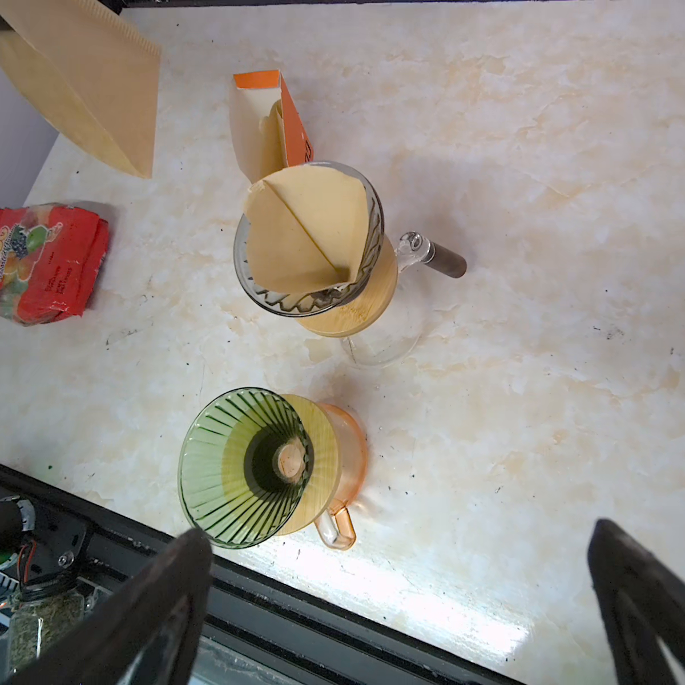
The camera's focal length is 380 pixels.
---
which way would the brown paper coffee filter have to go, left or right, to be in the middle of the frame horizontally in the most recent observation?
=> right
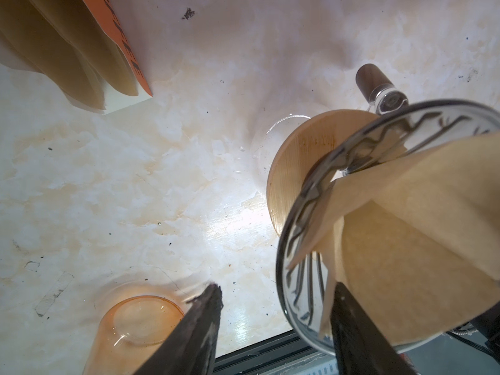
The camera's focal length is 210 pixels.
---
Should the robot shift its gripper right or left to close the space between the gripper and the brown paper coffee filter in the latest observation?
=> left
